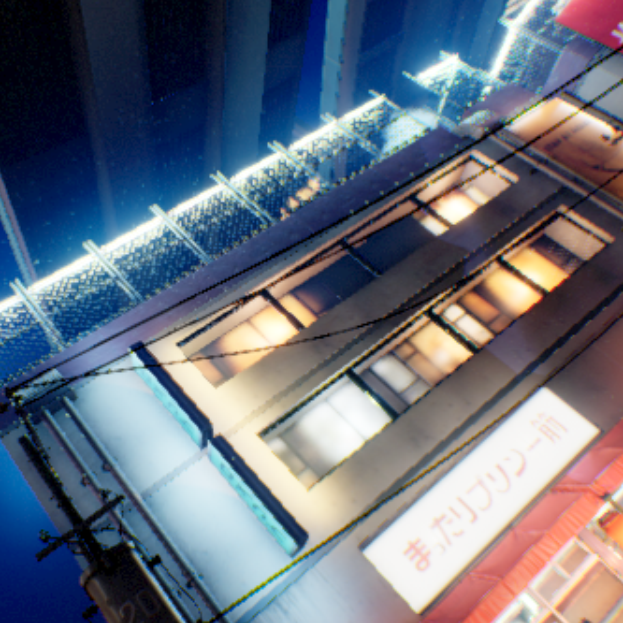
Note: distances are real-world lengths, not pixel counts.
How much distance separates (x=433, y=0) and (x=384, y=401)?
2813 centimetres

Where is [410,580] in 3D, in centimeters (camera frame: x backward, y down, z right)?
(-1177, 516, 177)

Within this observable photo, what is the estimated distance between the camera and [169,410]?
1267 cm

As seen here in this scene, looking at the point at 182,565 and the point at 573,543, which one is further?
the point at 573,543

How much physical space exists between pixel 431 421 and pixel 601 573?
497 cm

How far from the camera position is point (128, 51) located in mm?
23014

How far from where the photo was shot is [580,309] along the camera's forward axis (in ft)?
53.2

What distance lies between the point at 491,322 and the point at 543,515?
19.2 ft

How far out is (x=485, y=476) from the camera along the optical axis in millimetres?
13346

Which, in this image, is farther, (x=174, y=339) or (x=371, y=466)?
(x=174, y=339)

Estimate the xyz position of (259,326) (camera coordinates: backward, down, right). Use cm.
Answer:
(-1570, 42, -149)

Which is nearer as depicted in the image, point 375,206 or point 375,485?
point 375,485

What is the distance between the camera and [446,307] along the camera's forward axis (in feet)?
55.8

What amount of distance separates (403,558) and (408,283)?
22.3 ft

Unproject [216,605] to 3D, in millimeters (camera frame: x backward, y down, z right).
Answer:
(-10282, 5221, -1736)

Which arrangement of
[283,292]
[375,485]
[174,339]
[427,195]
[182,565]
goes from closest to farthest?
[182,565], [375,485], [174,339], [283,292], [427,195]

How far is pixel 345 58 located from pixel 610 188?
2157cm

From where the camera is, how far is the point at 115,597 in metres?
7.18

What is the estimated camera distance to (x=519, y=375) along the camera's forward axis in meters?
14.8

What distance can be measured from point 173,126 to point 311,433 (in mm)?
20448

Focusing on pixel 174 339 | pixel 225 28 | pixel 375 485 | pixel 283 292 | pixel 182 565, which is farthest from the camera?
pixel 225 28

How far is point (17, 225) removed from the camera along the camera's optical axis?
86.4ft

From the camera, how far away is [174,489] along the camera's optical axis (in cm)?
1174
